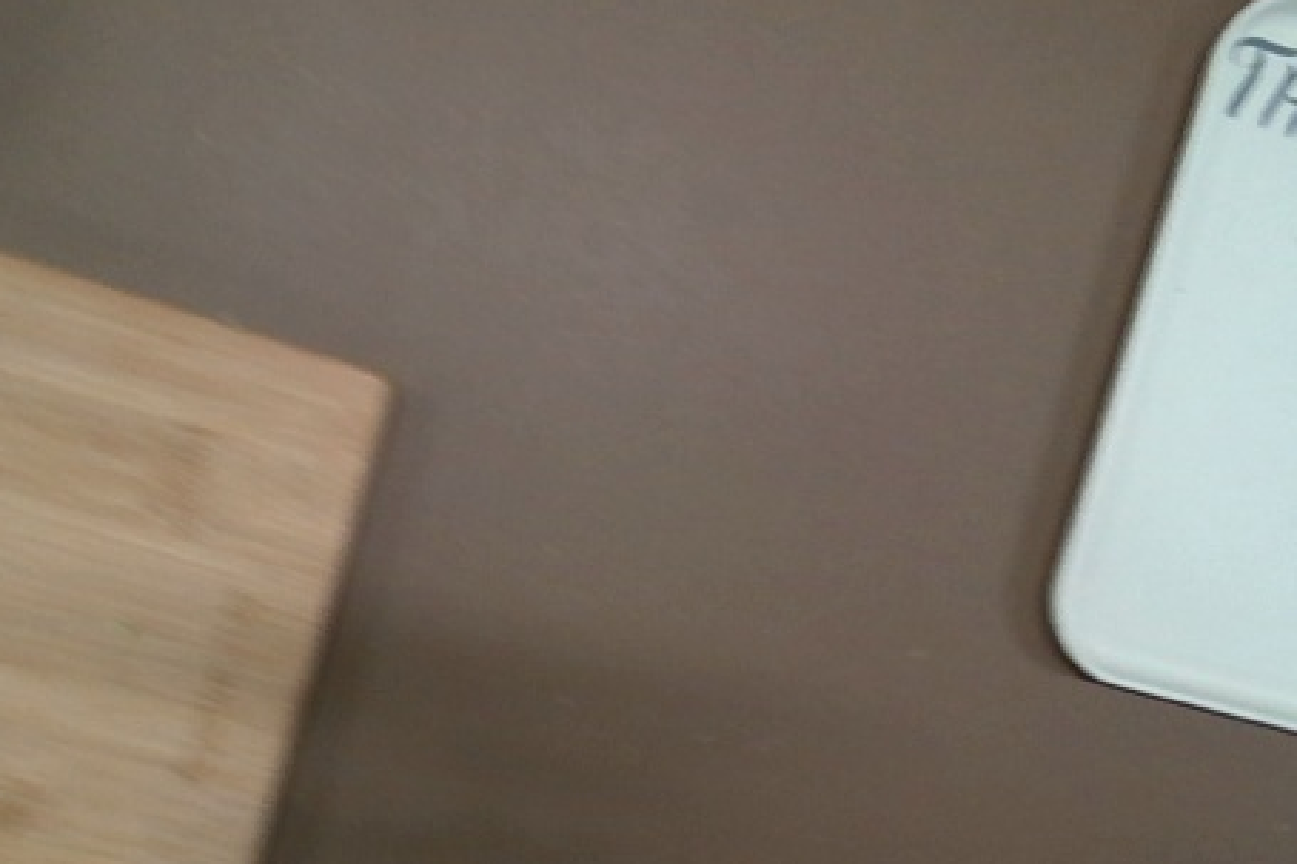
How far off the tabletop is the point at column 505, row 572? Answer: 0.000 m
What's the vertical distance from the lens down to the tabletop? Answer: 0.395 m
